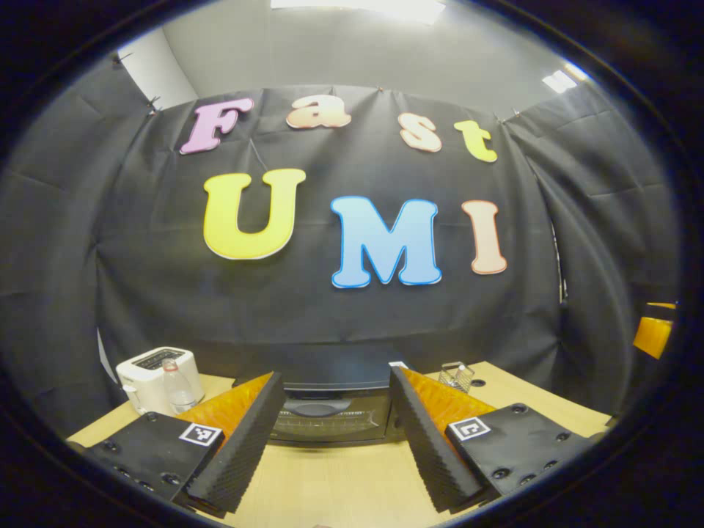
Query: how far is it point column 408, row 327 to point column 217, row 366
Answer in inches. Roughly is fine. Number only.
Result: 26
Query: Report the depth value at point column 217, row 366. Answer in inches. Roughly is fine. Number only.
Result: 25
Query: Check whether the distance from the camera to point column 340, row 239 exceeds 20 in. Answer yes or no.
Result: Yes.
Query: How much extra distance from the camera does point column 424, row 320 have compared with point column 304, row 437, in inches? Roughly is fine. Number only.
Result: 15
